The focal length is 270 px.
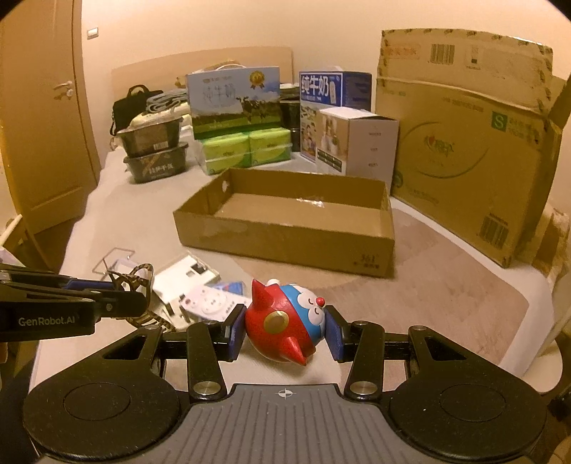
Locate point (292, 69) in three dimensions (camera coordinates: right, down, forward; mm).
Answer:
(52, -1363, 1729)

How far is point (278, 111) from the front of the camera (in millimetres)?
741

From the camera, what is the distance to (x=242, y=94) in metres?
0.670

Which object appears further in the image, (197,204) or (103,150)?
(103,150)

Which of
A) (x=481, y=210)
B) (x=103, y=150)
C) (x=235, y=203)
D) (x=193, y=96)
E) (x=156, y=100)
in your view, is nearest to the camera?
(x=481, y=210)

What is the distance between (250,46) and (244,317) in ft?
6.622

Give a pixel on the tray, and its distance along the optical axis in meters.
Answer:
(286, 246), 0.372 meters

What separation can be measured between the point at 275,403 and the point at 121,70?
6.392 ft

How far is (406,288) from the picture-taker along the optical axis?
0.343 meters

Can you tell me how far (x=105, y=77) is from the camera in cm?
118.1

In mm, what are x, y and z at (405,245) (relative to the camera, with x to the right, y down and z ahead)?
(204, -3, 424)

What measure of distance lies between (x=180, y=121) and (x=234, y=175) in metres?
0.311

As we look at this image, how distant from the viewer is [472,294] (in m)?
0.319

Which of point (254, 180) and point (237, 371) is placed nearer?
point (237, 371)

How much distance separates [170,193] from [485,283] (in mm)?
700

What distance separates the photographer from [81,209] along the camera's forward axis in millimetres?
1543

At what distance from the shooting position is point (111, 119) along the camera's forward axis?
1364mm

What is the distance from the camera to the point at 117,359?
0.218 feet
